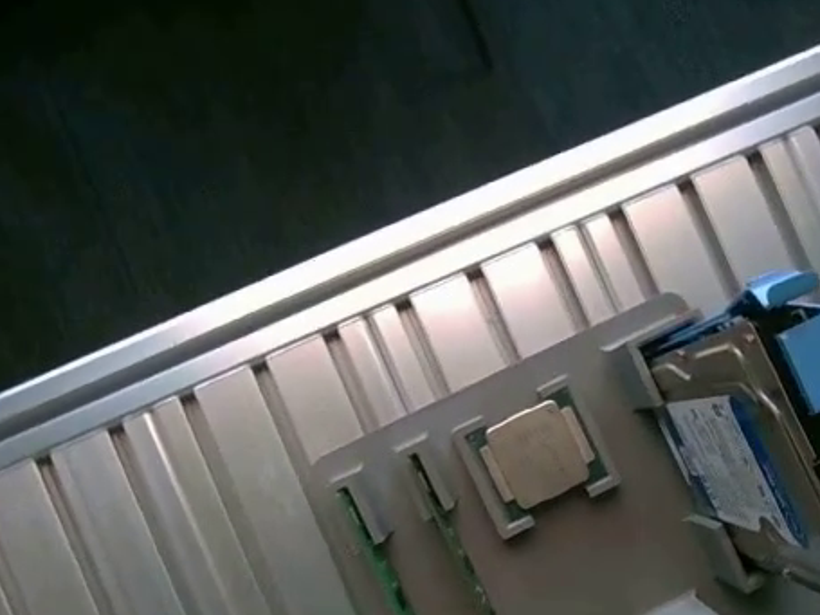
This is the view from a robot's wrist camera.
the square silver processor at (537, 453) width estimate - 2 inches.
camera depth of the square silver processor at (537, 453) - 13 inches.
